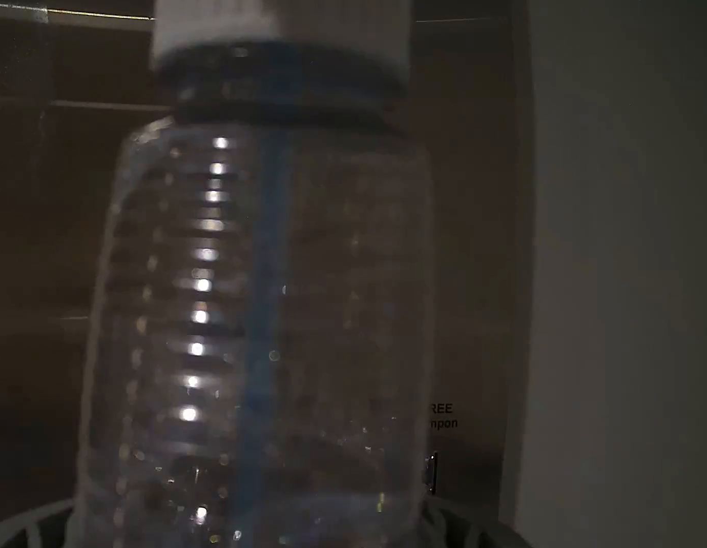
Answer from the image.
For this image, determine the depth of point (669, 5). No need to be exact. 42 cm.
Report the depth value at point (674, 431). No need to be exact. Close to 41 cm.
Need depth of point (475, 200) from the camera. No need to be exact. Its depth is about 29 cm.
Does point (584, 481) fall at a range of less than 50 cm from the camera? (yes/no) Yes.
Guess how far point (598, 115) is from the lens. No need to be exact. Close to 39 cm.
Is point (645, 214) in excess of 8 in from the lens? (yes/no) Yes.
